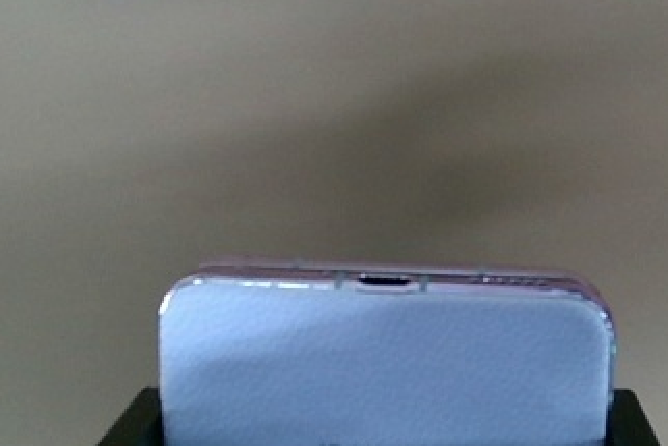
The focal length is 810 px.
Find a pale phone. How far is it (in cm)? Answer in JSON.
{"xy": [386, 430], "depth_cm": 13.6}
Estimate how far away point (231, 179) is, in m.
0.34
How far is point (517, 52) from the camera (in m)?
0.33
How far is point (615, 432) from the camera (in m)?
0.13
